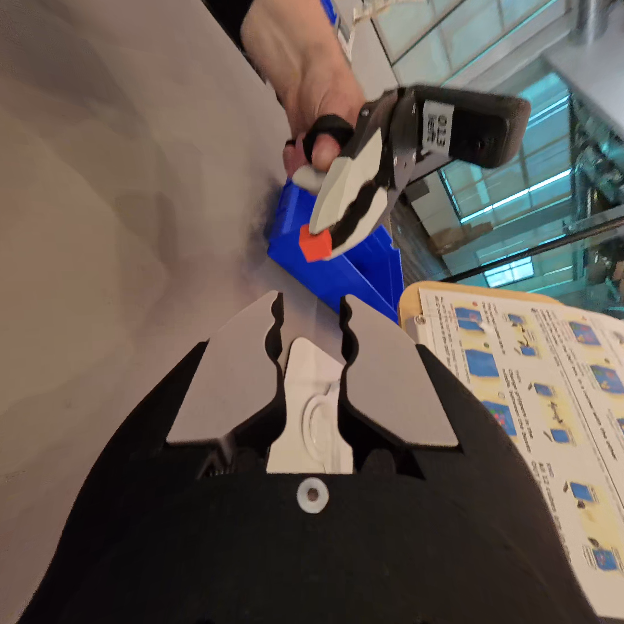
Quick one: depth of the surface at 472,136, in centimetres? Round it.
around 20 centimetres
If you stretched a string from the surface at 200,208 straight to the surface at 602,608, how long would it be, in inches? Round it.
around 20 inches
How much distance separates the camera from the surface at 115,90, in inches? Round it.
around 11 inches
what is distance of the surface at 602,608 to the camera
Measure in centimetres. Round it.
around 19 centimetres
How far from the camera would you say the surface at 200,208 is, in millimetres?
around 324 millimetres
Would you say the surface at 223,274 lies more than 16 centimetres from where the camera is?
yes
